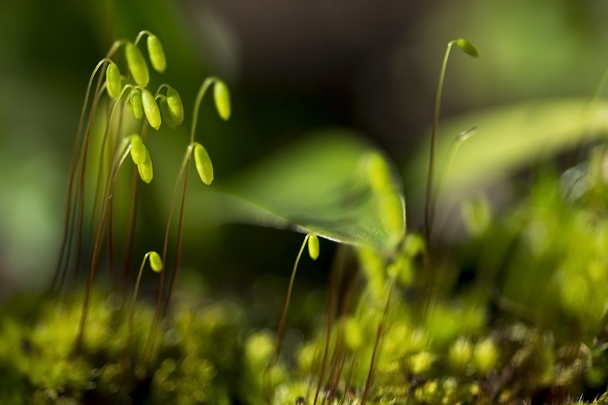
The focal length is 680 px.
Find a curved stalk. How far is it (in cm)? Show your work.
Position in the image: (75, 165)
Edges: (51, 288), (102, 59)
Apparent size = sqrt((102 - 51)**2 + (288 - 59)**2) = 235 px
True size ~ 1.6 cm
Depth = focal length * true size / apparent size = 680 * 1.6 / 235 = 4.6 cm
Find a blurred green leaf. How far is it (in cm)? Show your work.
Position in the image: (320, 191)
Edges: (207, 197), (402, 195)
Apparent size = sqrt((402 - 207)**2 + (197 - 195)**2) = 195 px
True size ~ 1.6 cm
Depth = focal length * true size / apparent size = 680 * 1.6 / 195 = 5.6 cm
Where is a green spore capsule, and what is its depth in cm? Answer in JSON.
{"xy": [137, 65], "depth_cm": 4.4}
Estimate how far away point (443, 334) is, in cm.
5.2
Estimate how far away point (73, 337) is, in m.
0.048
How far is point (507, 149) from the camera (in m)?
0.070
